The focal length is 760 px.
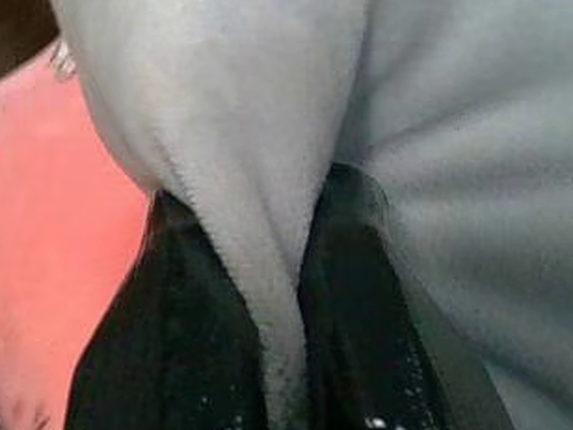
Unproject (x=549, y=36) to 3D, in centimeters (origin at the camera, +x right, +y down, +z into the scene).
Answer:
(3.4, -2.4, 10.3)

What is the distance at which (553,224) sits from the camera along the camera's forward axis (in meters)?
0.105

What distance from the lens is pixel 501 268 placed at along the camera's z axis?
0.105 metres

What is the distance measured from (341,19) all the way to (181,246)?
3.5 cm

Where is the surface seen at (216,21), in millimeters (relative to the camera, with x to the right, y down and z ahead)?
(-8, -21, 81)

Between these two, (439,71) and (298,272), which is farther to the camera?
(439,71)

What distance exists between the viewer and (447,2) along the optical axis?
0.098 meters

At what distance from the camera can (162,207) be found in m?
0.077

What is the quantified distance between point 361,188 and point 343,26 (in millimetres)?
19

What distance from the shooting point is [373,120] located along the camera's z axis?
96mm

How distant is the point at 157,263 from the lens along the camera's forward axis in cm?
6.9

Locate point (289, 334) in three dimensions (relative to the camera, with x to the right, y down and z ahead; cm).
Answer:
(0.0, 1.1, 7.2)

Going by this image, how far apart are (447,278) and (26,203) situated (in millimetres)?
308

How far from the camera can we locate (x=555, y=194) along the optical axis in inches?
4.11

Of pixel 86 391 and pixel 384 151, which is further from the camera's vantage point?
pixel 384 151

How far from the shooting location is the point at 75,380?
65mm

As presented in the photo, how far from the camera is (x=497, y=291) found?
0.347ft

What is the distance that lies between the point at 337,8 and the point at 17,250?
1.006ft

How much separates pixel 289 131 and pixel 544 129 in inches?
1.57

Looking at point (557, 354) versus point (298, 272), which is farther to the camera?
point (557, 354)
